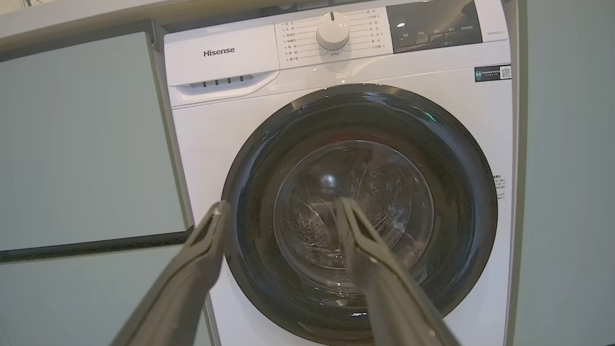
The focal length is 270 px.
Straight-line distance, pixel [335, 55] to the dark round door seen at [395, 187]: 0.264 m.
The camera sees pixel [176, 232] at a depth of 0.507 m.
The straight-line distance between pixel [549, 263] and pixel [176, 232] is 0.760 m.
